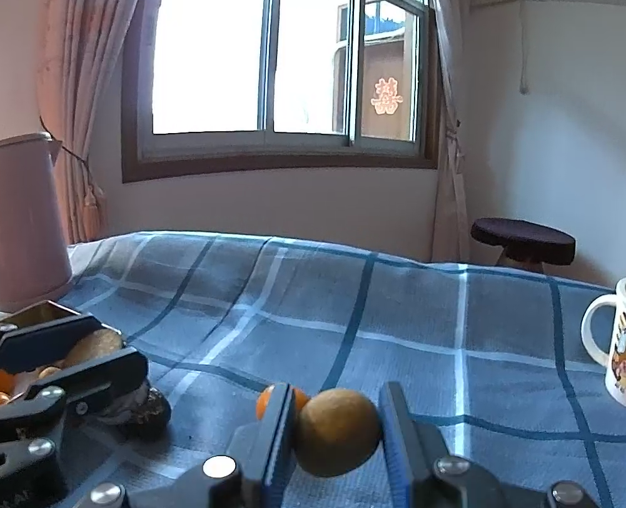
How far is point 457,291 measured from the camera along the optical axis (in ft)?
1.208

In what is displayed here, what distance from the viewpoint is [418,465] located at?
7.2 cm

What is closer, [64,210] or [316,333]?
[316,333]

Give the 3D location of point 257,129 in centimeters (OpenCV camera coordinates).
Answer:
(-23.4, -53.1, 155.0)

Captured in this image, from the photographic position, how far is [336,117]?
186.1 centimetres

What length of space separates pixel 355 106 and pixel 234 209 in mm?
859

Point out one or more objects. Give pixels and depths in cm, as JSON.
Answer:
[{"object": "yellow-brown round fruit", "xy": [337, 432], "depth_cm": 9.7}, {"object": "tin", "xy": [46, 311], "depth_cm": 31.4}, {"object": "pink kettle", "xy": [15, 225], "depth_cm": 38.4}]

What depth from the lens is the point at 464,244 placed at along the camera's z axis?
93.42 inches

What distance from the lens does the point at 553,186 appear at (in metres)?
2.033

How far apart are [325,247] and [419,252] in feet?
6.816

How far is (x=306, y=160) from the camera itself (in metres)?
1.648

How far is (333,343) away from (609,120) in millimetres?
2349

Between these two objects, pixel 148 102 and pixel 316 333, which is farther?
pixel 148 102

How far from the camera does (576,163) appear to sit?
6.198 ft

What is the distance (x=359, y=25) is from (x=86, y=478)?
2057mm

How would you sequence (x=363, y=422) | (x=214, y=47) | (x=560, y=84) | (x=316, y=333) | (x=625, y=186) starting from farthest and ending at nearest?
(x=560, y=84) → (x=625, y=186) → (x=214, y=47) → (x=316, y=333) → (x=363, y=422)

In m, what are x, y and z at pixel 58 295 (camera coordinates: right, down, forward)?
(-0.350, 0.046, 0.439)

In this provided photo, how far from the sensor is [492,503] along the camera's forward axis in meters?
0.057
